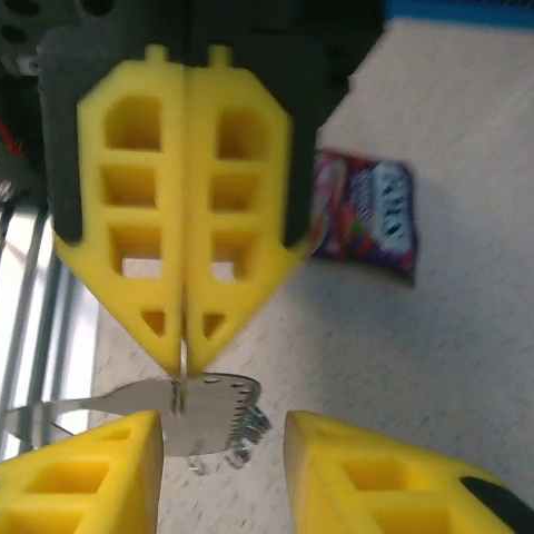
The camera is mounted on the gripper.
**Would moving the gripper 0.6m in its pointing direction leave it still before the purple snack packet near (363, 199)?**
No.

**Looking down from my wrist, is the purple snack packet near (363, 199) off to my left?**
No.

